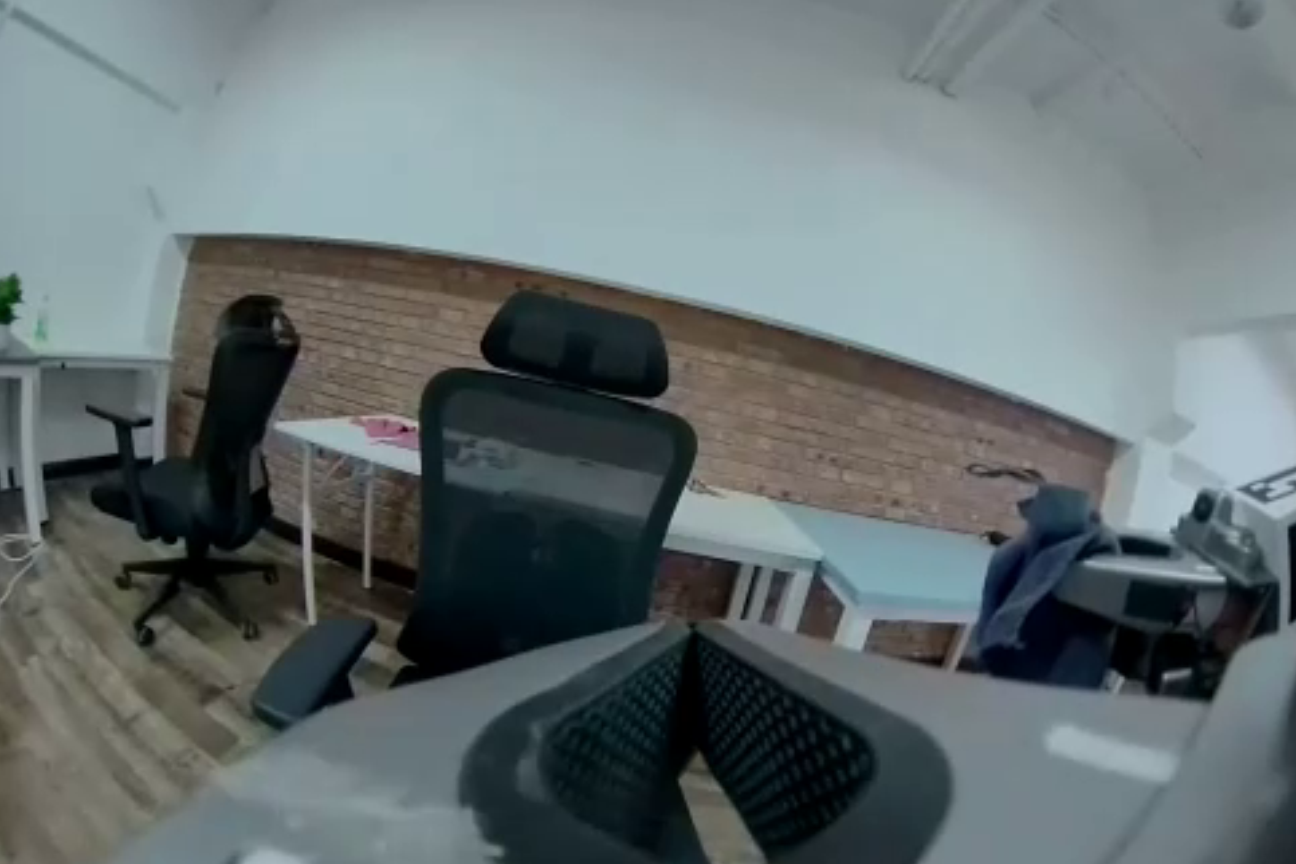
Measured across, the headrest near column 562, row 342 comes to 6.1in.
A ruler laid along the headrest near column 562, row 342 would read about 12.9in.
